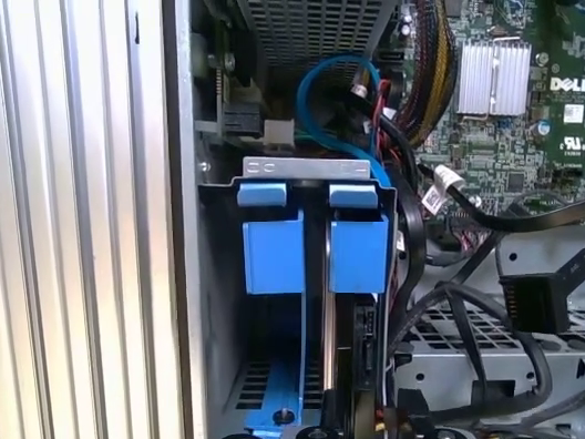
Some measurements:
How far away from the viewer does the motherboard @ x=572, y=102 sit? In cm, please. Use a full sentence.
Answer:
Measured from the camera, the motherboard @ x=572, y=102 is 28.5 centimetres away.
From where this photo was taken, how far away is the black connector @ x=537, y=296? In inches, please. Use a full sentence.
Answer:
The black connector @ x=537, y=296 has a depth from the camera of 4.1 inches.
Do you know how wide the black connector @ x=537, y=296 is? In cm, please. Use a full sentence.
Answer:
Edge to edge, the black connector @ x=537, y=296 spans 1.5 centimetres.
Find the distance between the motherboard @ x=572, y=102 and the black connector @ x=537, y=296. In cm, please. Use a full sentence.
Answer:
The black connector @ x=537, y=296 lies at a distance from the motherboard @ x=572, y=102 of about 24.0 centimetres.
